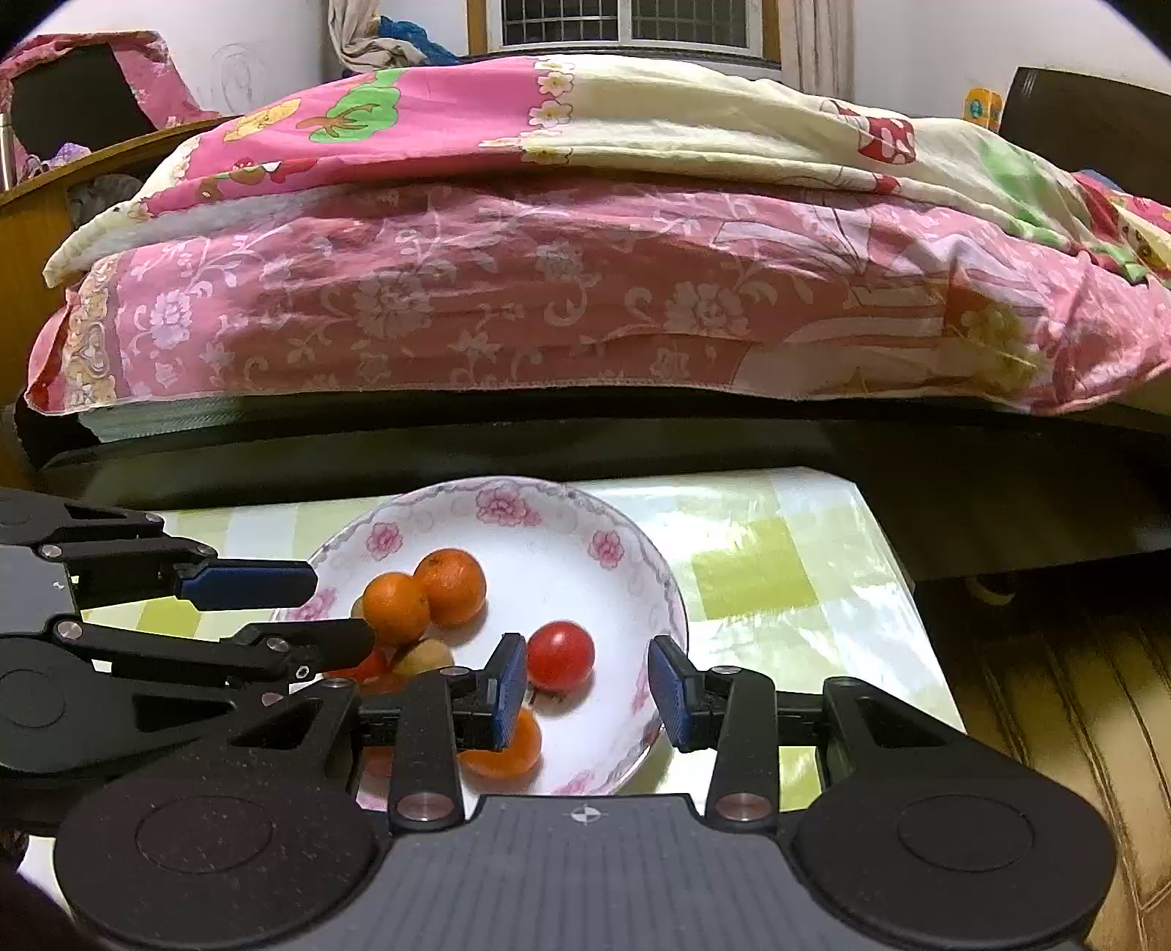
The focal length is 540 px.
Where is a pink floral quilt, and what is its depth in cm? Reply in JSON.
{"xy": [571, 275], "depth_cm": 25.0}
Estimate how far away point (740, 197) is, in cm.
24.7
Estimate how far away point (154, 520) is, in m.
0.151
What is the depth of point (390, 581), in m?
0.208
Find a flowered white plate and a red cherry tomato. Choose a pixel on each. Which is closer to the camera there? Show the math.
Flowered white plate: at (555, 553), depth ≈ 26.1 cm
Red cherry tomato: at (558, 648), depth ≈ 20.5 cm
Depths: 20.5 < 26.1
Closer: red cherry tomato
